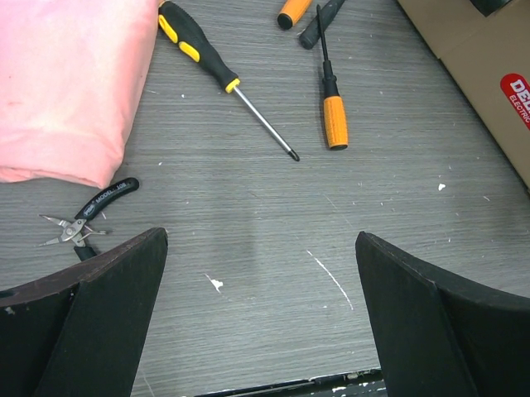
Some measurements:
(1) If the photo were cut along a vertical line running between the dark tool handle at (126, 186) and the thin screwdriver at (335, 121), which piece would hold the thin screwdriver at (335, 121), the right or left one?
Solution: right
(2) If the image is cropped to the columns between its right edge and the yellow-black screwdriver at (180, 28)'s center, is the thin screwdriver at (335, 121)'s center inside the crop?
Solution: yes
(3) Cutting away the image from the bottom up, is the dark tool handle gone before the yellow-black screwdriver at (180, 28)?
Solution: yes
(4) I want a half-size crop that includes the dark tool handle. Which half do I discard, left or right?
Solution: right
(5) After flipping this image so top swaps with bottom, is the yellow-black screwdriver at (180, 28) on the right or left?
Solution: left
